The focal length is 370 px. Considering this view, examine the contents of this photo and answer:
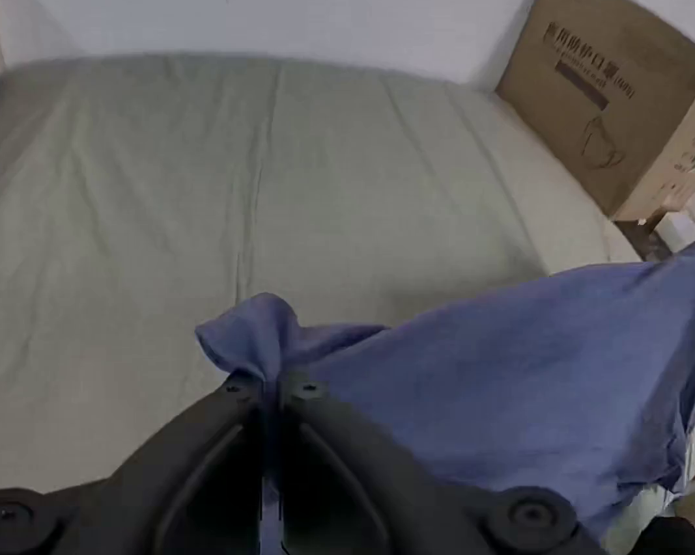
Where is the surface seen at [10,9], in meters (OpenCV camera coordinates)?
(-0.767, -0.614, 0.441)

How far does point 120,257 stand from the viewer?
0.387m

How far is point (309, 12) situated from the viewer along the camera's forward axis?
29.58 inches

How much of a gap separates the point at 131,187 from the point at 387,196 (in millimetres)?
395

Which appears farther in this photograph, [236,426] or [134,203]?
[134,203]

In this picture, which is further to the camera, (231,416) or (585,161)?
(585,161)

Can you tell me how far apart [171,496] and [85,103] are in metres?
0.752

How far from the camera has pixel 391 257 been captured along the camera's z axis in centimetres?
51.5

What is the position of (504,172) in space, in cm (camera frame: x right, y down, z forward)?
(35.3, -21.5, 75.9)

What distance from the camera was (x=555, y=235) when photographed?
26.80 inches

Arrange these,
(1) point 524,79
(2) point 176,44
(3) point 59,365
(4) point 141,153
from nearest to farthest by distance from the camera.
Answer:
(3) point 59,365, (4) point 141,153, (2) point 176,44, (1) point 524,79

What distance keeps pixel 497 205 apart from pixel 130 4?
0.918 m

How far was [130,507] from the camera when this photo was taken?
0.162 ft

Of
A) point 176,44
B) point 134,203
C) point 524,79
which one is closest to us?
point 134,203

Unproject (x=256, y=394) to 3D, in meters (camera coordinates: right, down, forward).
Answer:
(-0.023, 0.032, 0.095)

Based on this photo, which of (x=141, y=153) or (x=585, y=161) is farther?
(x=585, y=161)

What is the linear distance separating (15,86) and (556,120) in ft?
4.652

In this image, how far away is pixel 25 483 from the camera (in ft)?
0.732

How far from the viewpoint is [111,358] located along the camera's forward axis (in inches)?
12.74

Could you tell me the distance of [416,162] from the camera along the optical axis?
67.4cm

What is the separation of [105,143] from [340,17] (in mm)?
668

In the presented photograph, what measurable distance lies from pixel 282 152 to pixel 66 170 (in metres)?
0.354

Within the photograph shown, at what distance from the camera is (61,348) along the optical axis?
0.306 metres
